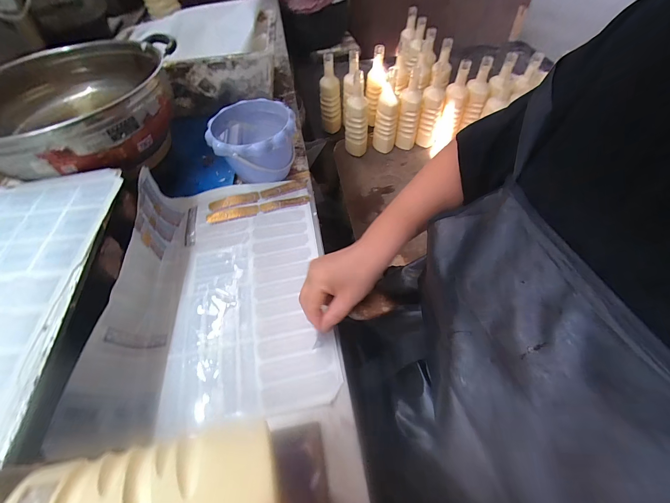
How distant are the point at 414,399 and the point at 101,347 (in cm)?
37.7

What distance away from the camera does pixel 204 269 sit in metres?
0.47

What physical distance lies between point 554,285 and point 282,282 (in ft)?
1.14

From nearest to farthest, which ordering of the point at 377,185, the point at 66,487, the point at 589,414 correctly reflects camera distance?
the point at 589,414
the point at 66,487
the point at 377,185

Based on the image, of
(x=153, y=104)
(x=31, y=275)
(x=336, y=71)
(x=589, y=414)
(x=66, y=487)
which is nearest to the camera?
(x=589, y=414)

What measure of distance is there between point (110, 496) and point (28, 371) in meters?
0.16

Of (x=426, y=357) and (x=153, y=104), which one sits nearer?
(x=426, y=357)

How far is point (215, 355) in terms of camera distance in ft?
1.27

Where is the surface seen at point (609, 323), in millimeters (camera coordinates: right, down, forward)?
(153, 40, 162)

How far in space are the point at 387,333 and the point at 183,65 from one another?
67.5 centimetres

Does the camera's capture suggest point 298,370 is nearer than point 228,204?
Yes

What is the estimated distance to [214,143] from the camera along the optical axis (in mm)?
485

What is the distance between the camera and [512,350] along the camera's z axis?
0.20m

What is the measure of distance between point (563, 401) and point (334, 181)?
111.8cm

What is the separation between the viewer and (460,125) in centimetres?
101.9

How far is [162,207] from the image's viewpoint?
51.2 cm

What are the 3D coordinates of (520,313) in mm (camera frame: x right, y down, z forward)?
(126, 42, 198)

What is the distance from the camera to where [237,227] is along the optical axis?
1.695 ft

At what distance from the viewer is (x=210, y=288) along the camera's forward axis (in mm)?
443

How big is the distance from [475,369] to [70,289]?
1.322 ft

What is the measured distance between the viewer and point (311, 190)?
1.844 ft

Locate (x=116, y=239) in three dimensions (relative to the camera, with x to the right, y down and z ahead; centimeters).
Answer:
(-29.1, -1.6, 38.7)

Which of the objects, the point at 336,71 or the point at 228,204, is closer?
the point at 228,204
